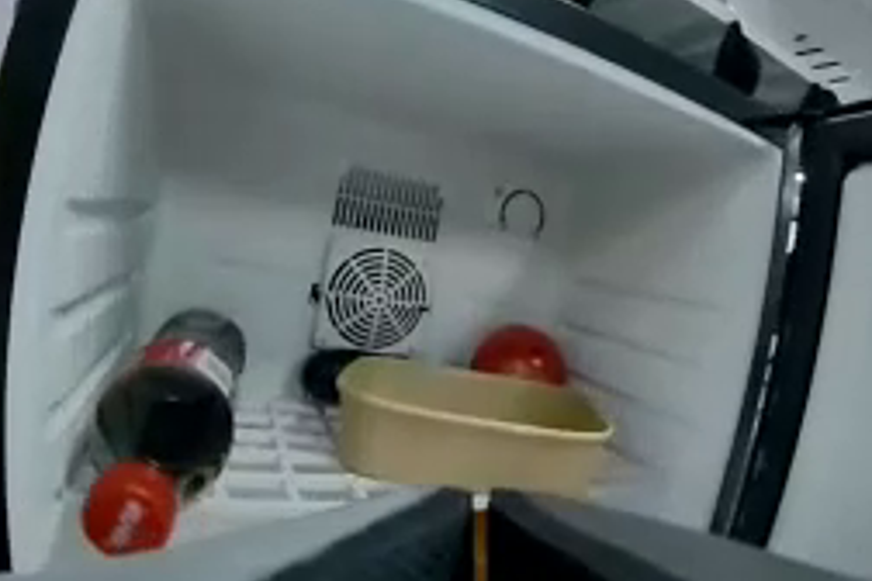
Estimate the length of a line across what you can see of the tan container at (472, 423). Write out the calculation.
True size ≈ 16.0 cm
Edge pixels: (333, 414), (612, 446)
Size in the image = √((612 − 333)² + (446 − 414)²) = 281 px
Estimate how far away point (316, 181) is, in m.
0.389
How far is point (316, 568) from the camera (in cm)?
6.7
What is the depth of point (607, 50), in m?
0.247
